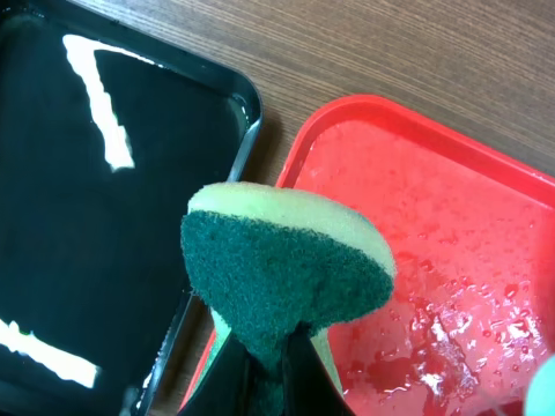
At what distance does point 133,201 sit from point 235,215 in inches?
7.40

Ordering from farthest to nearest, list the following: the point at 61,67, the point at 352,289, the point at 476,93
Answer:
the point at 476,93 > the point at 61,67 > the point at 352,289

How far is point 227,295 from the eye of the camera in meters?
0.084

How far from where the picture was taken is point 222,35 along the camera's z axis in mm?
248

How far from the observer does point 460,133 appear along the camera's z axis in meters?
0.268

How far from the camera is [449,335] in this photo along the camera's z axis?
0.907 ft

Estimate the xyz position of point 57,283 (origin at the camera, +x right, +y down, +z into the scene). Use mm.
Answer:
(-149, 51, 249)

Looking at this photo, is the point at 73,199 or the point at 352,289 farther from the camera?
the point at 73,199

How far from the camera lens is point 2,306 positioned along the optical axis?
0.808ft

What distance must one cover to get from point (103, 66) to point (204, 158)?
0.088 metres

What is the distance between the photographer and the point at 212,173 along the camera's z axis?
0.828ft

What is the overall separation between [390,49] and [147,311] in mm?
246

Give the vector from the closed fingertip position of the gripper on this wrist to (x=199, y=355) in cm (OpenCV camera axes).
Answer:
(-5.2, 7.0, 16.7)

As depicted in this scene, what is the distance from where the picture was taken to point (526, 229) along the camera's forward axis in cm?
27.5

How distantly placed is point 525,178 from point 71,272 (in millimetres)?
318

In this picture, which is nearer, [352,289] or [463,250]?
[352,289]

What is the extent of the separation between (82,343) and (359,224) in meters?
0.240

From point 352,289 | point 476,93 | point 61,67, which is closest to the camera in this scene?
point 352,289

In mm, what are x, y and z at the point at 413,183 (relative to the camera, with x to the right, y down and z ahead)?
(95, -17, 265)

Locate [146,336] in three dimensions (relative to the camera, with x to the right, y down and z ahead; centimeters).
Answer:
(-9.1, 8.9, 25.7)

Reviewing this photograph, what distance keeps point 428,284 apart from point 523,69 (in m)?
0.168

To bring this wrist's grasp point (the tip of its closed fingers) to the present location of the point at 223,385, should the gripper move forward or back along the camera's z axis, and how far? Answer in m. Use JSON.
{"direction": "back", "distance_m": 0.030}

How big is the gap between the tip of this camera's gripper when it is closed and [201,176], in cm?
17.3

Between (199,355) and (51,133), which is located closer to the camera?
(51,133)

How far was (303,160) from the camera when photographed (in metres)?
0.256

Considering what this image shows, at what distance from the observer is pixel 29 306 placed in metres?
0.248

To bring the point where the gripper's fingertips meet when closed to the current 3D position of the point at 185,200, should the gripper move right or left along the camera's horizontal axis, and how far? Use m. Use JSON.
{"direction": "left", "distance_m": 0.059}
